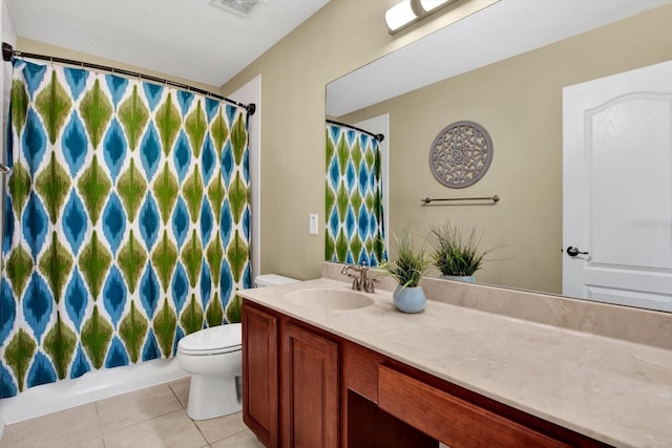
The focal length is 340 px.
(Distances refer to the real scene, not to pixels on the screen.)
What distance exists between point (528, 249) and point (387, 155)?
0.78 meters

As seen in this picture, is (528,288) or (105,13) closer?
(528,288)

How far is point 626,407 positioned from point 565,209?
64 cm

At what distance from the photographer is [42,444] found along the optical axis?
1707 mm

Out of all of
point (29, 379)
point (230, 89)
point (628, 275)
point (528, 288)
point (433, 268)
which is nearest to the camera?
point (628, 275)

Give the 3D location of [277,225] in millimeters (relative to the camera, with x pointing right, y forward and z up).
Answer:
(-421, 2463, -8)

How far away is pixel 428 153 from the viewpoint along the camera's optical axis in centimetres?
152

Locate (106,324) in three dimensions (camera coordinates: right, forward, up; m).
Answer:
(-1.42, 2.11, -0.62)

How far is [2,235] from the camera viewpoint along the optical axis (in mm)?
1814

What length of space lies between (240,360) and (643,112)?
6.67 feet

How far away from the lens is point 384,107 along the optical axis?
1716 mm

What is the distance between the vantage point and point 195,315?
245 centimetres

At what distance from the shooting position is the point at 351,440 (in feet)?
3.63

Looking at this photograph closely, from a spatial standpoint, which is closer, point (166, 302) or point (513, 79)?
point (513, 79)

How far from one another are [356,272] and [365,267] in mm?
78

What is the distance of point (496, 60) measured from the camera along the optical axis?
51.1 inches

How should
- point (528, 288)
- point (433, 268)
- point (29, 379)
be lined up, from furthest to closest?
point (29, 379) > point (433, 268) > point (528, 288)

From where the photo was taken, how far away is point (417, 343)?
3.22ft

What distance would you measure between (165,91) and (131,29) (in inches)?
18.3

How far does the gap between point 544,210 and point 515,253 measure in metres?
0.18

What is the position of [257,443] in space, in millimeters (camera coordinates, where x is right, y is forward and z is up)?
(-400, 1743, -1122)

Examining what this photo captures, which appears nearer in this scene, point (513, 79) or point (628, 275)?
point (628, 275)

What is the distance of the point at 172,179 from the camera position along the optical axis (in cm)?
232
